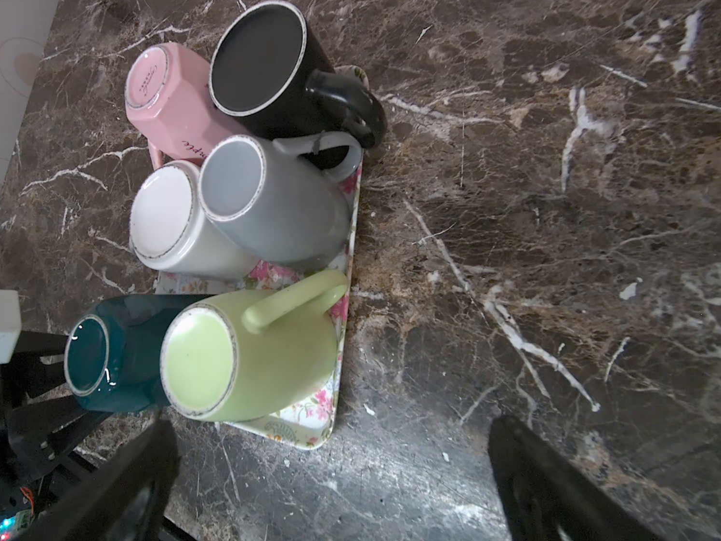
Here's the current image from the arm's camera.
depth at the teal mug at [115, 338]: 20.8 centimetres
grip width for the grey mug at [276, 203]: 7.6 centimetres
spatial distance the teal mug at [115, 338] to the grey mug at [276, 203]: 13.3 centimetres
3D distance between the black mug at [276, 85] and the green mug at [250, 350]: 15.1 centimetres
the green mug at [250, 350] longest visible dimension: 12.0 centimetres
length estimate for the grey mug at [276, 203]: 11.2 centimetres
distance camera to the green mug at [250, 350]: 18.0 centimetres
